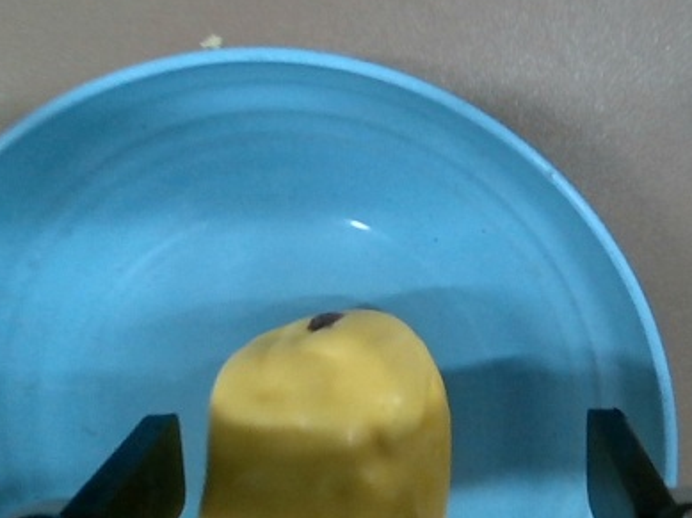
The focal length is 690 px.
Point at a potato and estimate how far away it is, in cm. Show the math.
Position in the image: (331, 435)
Opposite edges: (209, 456), (450, 456)
Apparent size = 450 - 209 = 241 px
Physical size ~ 5.1 cm
Depth = focal length * physical size / apparent size = 690 * 5.1 / 241 = 14.6 cm
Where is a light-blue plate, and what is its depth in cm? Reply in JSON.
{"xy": [305, 177], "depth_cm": 17.6}
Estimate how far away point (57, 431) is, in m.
0.18
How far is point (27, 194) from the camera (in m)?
0.17
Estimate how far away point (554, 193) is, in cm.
16.0
